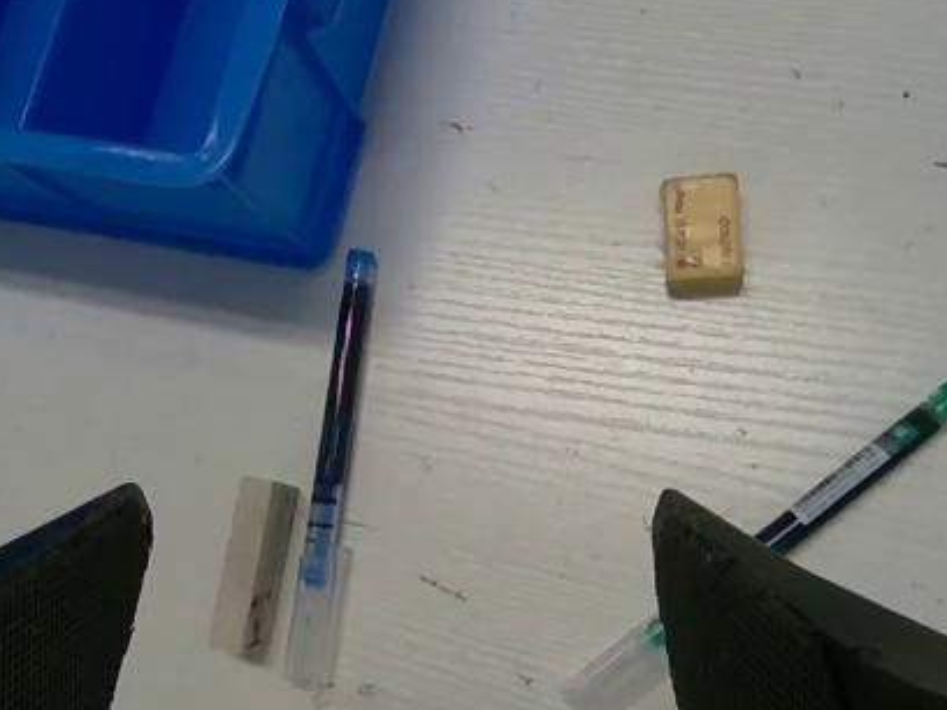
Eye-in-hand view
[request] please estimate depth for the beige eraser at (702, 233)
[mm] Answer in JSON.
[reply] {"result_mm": 270}
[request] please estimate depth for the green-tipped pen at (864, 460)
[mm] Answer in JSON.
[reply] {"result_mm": 251}
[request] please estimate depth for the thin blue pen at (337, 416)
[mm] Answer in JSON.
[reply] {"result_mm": 296}
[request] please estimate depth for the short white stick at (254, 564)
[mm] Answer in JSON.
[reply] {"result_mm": 280}
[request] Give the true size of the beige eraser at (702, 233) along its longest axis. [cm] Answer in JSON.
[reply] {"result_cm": 3.7}
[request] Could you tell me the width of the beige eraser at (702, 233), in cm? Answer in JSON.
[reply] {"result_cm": 2.3}
